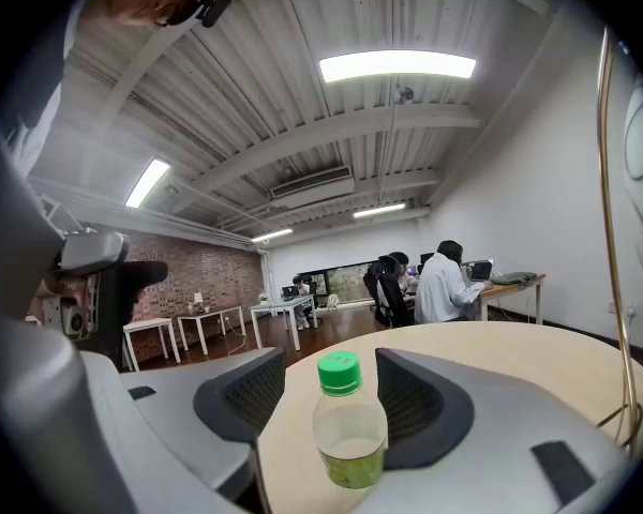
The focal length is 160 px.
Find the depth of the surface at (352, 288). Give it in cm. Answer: Somewhere near 510 cm.
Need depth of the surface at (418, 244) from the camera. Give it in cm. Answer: 443 cm or so.
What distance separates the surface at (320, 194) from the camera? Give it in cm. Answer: Maybe 298 cm.
